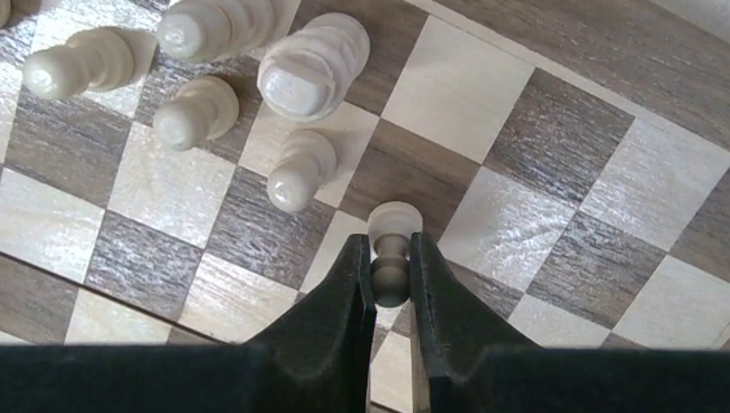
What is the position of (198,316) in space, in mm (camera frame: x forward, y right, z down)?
(180, -52, 34)

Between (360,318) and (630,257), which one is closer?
(360,318)

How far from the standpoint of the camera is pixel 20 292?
0.183m

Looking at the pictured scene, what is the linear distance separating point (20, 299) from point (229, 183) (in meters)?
0.081

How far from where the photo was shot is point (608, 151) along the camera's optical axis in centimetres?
14.9

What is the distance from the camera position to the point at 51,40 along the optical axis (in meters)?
0.151

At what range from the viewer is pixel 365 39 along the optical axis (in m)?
0.140

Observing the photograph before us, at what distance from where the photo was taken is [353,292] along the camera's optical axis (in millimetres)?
101

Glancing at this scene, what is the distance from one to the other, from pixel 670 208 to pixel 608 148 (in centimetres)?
2.6

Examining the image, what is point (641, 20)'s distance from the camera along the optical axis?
0.445 ft

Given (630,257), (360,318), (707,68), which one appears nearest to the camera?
(360,318)

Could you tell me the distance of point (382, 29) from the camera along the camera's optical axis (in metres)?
0.142

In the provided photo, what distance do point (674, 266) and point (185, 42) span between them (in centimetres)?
14.4

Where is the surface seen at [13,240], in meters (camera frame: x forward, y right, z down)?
(0.175, -0.105, 0.010)

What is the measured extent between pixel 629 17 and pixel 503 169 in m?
0.050

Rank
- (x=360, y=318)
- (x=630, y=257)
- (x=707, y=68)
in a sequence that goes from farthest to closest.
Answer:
(x=630, y=257) > (x=707, y=68) > (x=360, y=318)

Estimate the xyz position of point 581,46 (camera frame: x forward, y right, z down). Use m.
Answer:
(0.139, 0.055, -0.041)

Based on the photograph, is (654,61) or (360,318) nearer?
(360,318)

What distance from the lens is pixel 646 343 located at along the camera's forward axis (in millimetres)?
171

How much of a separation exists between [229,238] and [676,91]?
130 millimetres

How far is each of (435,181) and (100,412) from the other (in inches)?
5.11

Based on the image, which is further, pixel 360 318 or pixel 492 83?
pixel 492 83

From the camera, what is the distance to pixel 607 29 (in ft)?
0.449
